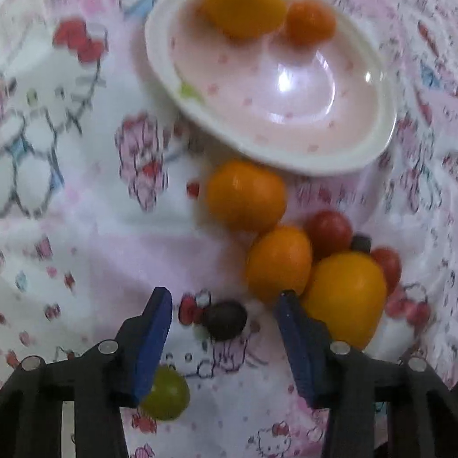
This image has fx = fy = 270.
**Question:** The pink Hello Kitty cloth at (69, 175) is fixed in place; which horizontal direction should the plate at (307, 111) be shifted to reach it?
**Answer:** left

**Question:** Given that the pink Hello Kitty cloth at (69, 175) won't move, must the dark fruit at (223, 318) go left or right to reach it?
**Answer:** left

**Question:** Depth relative to the camera, the plate at (307, 111) vs the pink Hello Kitty cloth at (69, 175): closer or farther?
**Answer:** farther

**Question:** To bring the plate at (307, 111) over to the dark fruit at (223, 318), does the robot need to move it down or up in the image?
**Answer:** down

**Question:** Using the dark fruit at (223, 318) as the origin, is the pink Hello Kitty cloth at (69, 175) up or down along the image's vertical axis?
**Answer:** up

**Question:** Would you say the dark fruit at (223, 318) is narrower than 5.3 centimeters?
**Answer:** yes

